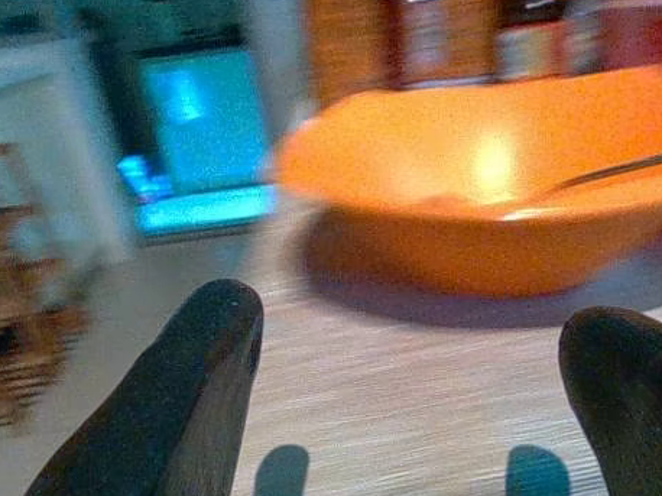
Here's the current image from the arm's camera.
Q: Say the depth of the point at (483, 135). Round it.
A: 12 inches
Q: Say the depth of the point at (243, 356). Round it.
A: 4 inches
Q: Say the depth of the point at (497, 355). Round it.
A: 8 inches
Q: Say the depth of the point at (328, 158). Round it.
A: 11 inches
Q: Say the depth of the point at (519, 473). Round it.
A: 6 inches
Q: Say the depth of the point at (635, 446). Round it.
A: 3 inches
